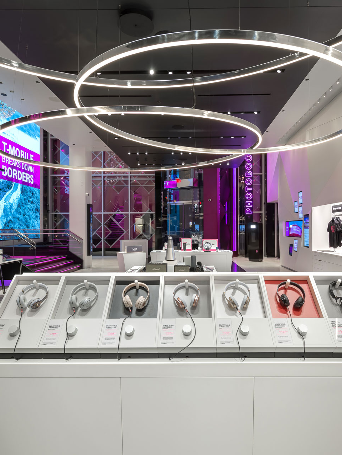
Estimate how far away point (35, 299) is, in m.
1.89
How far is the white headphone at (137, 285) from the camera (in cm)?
186.3
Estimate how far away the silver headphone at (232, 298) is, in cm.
190.1
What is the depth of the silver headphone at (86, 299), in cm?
189.3
